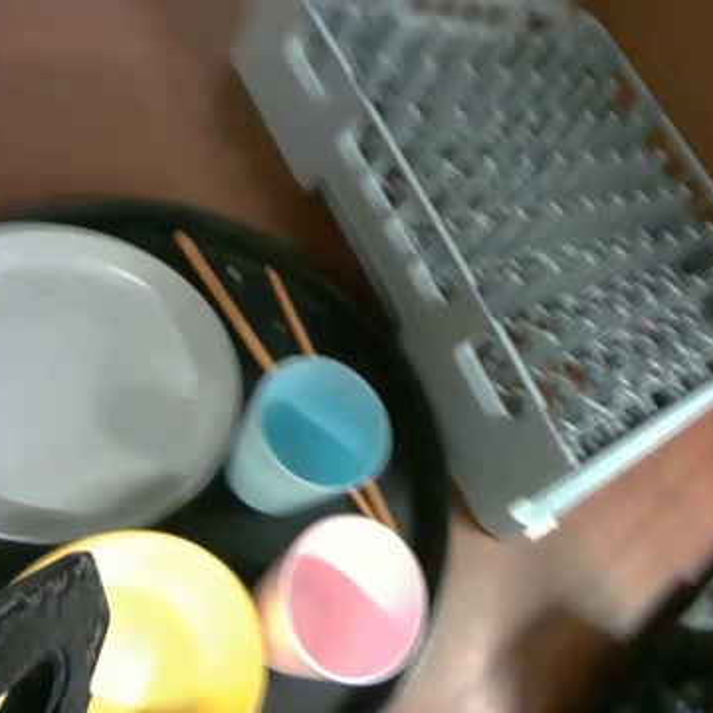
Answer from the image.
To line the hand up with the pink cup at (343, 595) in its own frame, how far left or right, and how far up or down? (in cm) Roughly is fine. The gripper should go 4 cm left and 20 cm down.
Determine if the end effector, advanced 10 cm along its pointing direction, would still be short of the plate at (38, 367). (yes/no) Yes
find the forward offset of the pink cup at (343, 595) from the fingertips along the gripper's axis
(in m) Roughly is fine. 0.19 m or so.
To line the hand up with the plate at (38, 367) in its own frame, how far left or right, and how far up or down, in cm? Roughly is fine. The alignment correction needed for the plate at (38, 367) in the gripper's own frame is 22 cm left and 9 cm down.
